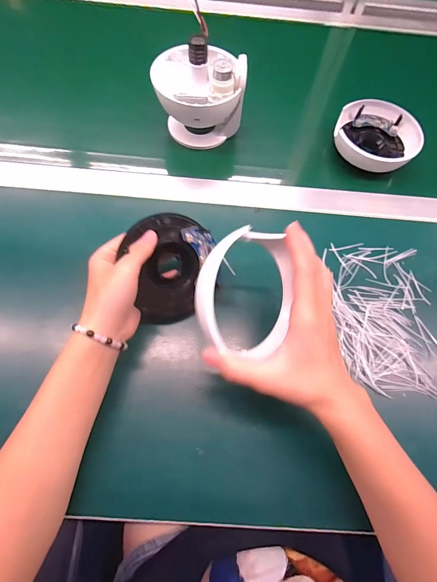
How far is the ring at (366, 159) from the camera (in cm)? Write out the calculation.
Edges: (333, 136), (424, 136)
Real span ≈ 12.8 cm
Span in pixels = 424 − 333 = 91 px
Focal length ≈ 290 px
Distance = focal length × real span ÷ span in pixels = 290 × 12.8 ÷ 91 = 40.8 cm
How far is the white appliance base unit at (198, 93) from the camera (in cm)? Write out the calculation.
Edges: (198, 35), (198, 150)
Real span ≈ 15.5 cm
Span in pixels = 150 − 35 = 115 px
Distance = focal length × real span ÷ span in pixels = 290 × 15.5 ÷ 115 = 39.1 cm
